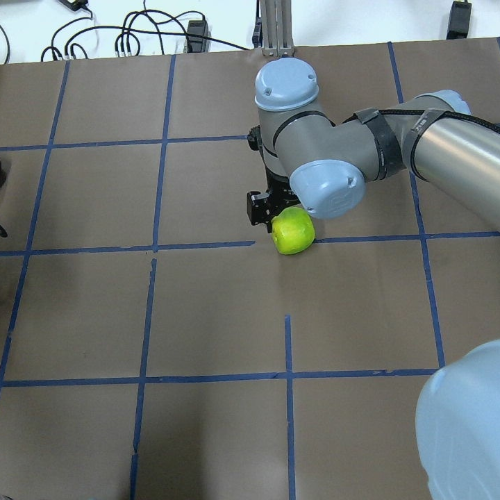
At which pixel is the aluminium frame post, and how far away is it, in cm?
(276, 15), 97.4 cm
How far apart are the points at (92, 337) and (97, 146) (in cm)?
40.2
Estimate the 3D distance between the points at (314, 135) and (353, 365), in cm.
40.6
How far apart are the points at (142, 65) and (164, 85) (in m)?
0.087
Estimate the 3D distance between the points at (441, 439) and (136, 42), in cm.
119.2
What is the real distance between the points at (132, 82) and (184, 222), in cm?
37.4
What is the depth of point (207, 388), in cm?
78.4
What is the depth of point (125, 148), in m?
0.994
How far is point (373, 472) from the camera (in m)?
0.719
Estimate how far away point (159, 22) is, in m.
1.229
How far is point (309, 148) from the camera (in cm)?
54.3
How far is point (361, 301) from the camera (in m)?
0.831
